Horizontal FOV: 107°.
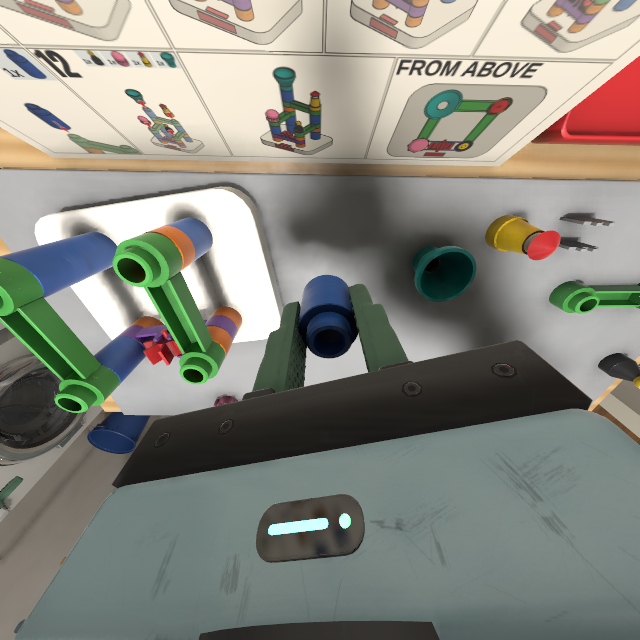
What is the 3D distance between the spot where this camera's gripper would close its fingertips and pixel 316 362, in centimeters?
21.5

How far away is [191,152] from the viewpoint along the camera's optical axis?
209mm

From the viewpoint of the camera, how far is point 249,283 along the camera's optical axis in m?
0.254

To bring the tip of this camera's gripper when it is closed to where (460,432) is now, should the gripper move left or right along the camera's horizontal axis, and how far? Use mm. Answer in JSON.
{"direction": "right", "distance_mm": 23}

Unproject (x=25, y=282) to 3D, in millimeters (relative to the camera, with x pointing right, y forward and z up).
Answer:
(-200, 159, 25)

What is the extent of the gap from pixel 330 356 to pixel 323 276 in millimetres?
55

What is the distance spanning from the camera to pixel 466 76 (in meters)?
0.138

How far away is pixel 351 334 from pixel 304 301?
0.119 ft

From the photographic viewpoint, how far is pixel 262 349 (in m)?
0.340

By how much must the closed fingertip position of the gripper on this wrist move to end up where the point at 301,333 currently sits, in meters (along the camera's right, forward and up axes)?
(-0.015, -0.021, -0.016)

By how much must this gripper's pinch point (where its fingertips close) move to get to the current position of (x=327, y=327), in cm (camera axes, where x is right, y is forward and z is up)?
(-0.1, -3.7, -1.2)

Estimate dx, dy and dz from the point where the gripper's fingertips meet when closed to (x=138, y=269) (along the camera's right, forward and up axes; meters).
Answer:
(-0.133, 0.013, 0.027)

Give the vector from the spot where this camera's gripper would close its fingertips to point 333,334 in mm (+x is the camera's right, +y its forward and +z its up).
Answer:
(3, -12, -17)

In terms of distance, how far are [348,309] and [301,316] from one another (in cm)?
2.6

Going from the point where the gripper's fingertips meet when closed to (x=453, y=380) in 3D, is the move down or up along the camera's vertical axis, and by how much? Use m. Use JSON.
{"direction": "down", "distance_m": 0.023}

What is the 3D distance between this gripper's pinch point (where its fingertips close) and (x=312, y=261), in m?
0.132

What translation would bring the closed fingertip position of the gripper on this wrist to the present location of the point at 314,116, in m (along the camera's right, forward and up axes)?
(-0.009, 0.016, 0.138)

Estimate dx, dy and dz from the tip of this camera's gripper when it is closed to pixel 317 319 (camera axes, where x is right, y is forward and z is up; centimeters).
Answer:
(-0.6, -3.2, -0.8)

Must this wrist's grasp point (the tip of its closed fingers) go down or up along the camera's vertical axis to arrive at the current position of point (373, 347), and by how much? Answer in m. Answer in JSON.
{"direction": "down", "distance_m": 0.019}

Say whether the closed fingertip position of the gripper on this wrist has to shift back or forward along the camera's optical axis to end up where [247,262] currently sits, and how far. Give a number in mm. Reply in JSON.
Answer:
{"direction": "forward", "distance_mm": 89}
